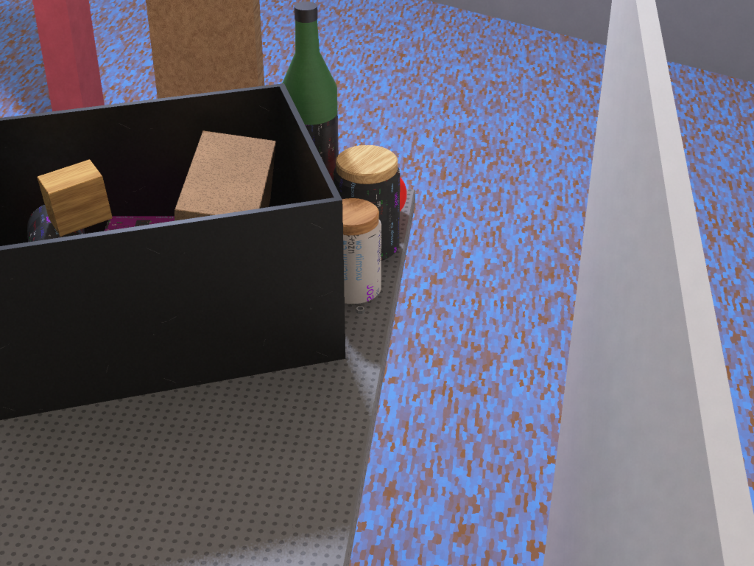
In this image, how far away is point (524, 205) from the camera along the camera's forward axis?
3430mm

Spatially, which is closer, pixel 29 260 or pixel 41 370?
pixel 29 260

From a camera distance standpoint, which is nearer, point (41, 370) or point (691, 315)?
point (691, 315)

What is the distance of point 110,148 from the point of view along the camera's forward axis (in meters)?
1.469

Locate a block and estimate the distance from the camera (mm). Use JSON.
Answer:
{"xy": [75, 197], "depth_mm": 1307}

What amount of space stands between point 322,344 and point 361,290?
0.395ft

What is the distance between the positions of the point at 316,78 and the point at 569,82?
2732mm

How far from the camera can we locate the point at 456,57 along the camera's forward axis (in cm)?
428.0

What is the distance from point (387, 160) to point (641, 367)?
2.003ft

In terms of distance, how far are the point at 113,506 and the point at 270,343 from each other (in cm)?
26.4

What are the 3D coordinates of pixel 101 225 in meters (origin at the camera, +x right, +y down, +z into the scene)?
(-0.362, -0.075, 1.527)

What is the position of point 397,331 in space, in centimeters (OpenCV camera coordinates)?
(5.1, 12.2, 293.7)

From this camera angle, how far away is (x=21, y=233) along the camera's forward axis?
1.502 metres

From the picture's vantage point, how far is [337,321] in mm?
1350

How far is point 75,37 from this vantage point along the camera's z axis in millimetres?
3577

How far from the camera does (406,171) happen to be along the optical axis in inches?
141.63

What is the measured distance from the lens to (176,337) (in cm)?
129.9
